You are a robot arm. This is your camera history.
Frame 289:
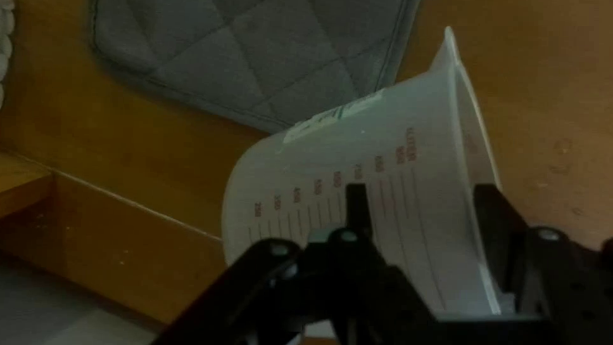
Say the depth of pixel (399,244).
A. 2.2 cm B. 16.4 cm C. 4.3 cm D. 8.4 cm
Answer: B
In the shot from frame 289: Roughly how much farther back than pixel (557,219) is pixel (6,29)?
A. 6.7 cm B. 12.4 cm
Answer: A
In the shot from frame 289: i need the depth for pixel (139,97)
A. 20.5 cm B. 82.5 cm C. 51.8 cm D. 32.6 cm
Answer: D
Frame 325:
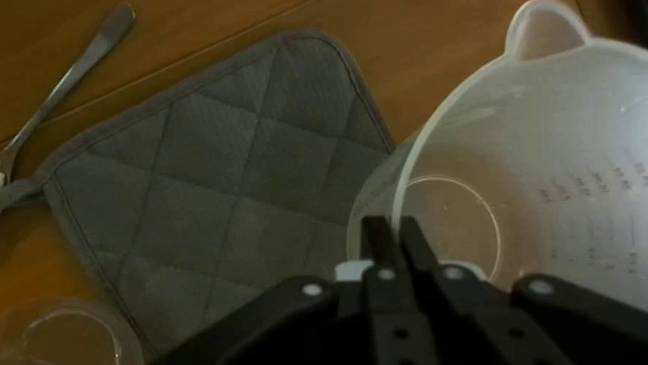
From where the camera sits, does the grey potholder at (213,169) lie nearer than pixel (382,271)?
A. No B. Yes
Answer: A
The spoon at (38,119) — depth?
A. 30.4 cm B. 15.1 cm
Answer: A
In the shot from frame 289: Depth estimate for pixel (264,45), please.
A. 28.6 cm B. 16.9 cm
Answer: A
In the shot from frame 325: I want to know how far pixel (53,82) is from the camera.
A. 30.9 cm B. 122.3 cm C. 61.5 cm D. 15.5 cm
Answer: A
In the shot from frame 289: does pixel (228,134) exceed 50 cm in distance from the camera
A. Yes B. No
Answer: B
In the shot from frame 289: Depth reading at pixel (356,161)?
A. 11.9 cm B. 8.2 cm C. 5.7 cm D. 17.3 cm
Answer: D
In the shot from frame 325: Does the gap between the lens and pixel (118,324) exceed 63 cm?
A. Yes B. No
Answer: B
